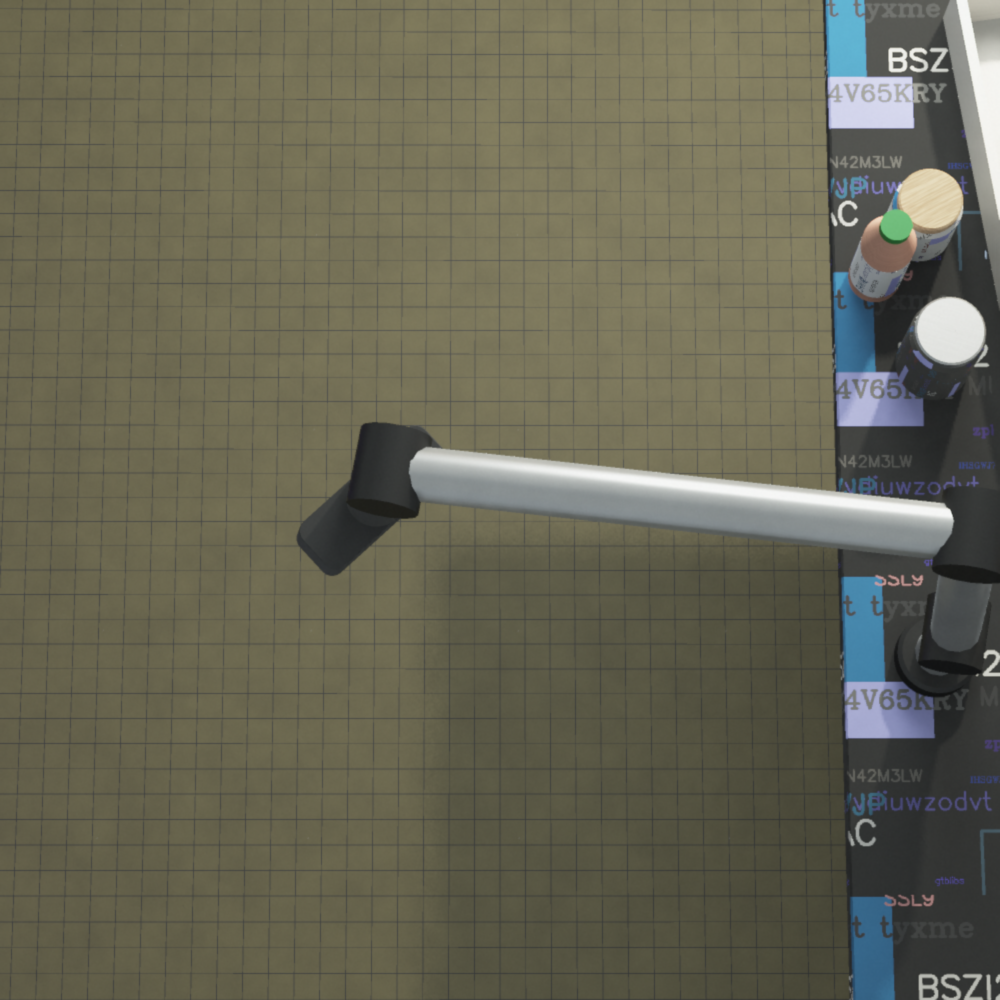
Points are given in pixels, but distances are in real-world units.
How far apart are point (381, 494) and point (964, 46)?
894 millimetres

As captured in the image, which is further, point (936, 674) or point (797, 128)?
point (797, 128)

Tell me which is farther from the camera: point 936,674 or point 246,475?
point 246,475

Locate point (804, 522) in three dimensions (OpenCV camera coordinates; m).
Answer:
(0.239, 0.018, 2.309)

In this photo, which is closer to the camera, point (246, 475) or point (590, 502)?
point (590, 502)

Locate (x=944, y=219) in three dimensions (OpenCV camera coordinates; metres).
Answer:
(0.425, -0.268, 2.815)

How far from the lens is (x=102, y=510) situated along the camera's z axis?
373.4 centimetres

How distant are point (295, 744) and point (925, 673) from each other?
1114 mm

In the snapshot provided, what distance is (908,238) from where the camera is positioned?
2765 millimetres

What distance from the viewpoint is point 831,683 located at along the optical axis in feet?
12.103

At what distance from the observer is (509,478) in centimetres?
233.4

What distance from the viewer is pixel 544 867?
11.926ft

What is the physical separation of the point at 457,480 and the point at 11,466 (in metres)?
1.526

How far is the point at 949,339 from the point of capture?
9.056 ft

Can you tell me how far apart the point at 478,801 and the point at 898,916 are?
38.48 inches

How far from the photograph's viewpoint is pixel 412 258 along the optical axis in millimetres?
3811

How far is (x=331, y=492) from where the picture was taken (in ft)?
12.272
